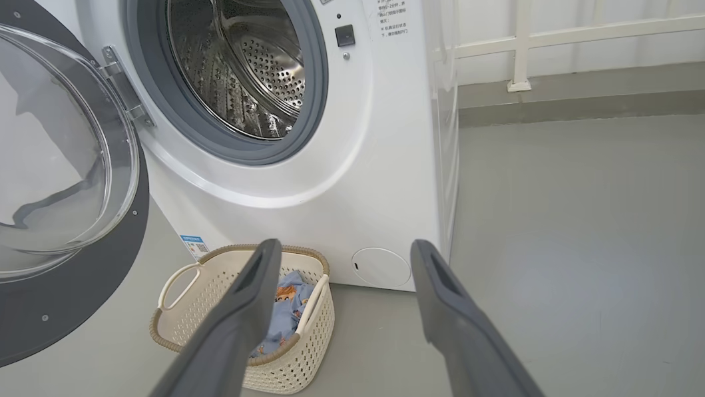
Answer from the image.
[INFO] point column 627, row 378 depth from viewpoint (centimeters): 43.1
[INFO] point column 690, row 302 rearward offset from point column 642, row 392 (centimeters): 7.5
[INFO] shallower of point column 576, row 164 and point column 385, row 361: point column 385, row 361
[INFO] point column 244, row 202 depth value (centimeters): 58.1
